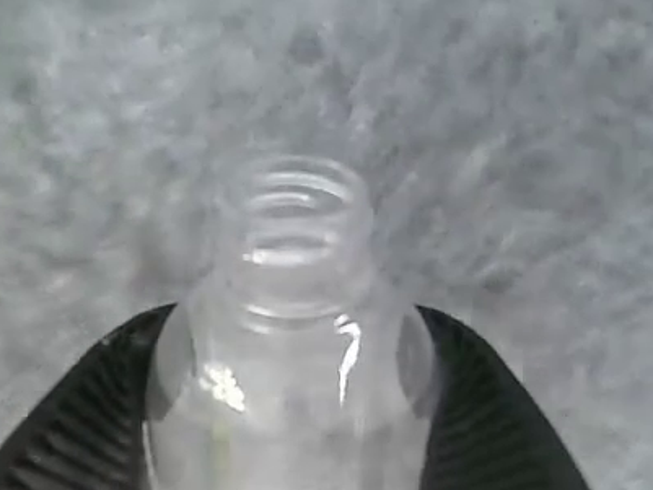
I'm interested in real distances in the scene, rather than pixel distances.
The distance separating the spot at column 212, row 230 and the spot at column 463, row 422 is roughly 5.8 cm.
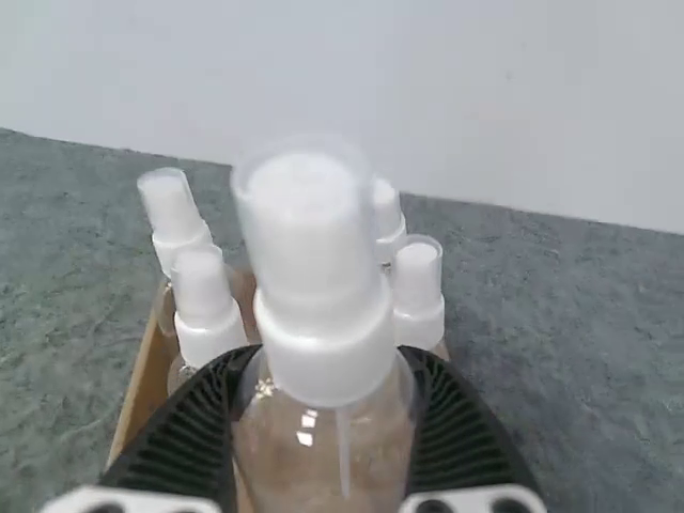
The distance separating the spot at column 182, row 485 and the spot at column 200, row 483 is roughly 0.3 cm.
